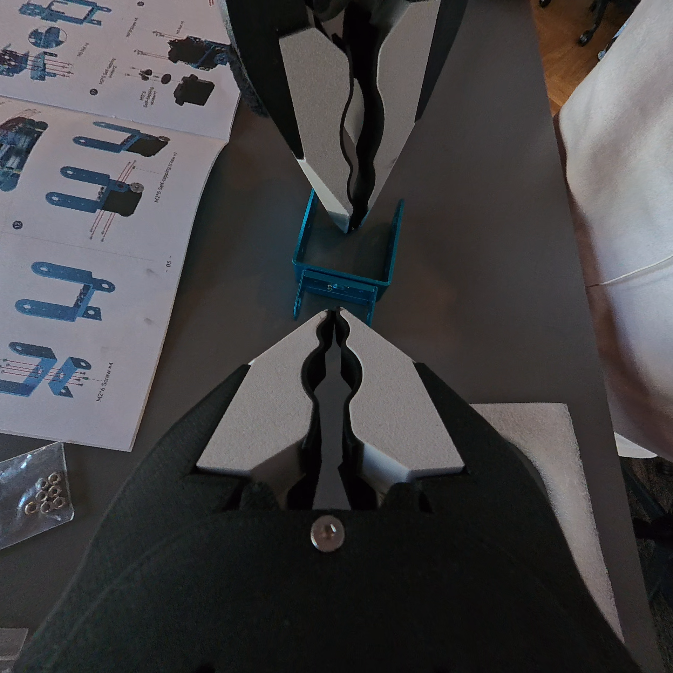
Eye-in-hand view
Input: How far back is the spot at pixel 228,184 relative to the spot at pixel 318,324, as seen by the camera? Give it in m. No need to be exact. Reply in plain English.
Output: by 0.07 m
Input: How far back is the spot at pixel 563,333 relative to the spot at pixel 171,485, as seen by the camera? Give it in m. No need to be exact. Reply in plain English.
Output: by 0.12 m
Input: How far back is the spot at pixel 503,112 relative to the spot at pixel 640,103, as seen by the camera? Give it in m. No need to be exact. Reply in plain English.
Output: by 0.05 m
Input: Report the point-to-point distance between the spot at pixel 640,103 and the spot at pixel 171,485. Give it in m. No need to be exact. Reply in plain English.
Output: Roughly 0.32 m in a straight line.
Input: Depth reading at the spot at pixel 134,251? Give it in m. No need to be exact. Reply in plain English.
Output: I'd say 0.17 m.
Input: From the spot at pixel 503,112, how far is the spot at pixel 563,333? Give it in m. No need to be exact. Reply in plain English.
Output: The distance is about 0.18 m.
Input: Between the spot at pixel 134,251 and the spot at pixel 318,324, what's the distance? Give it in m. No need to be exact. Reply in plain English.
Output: roughly 0.13 m
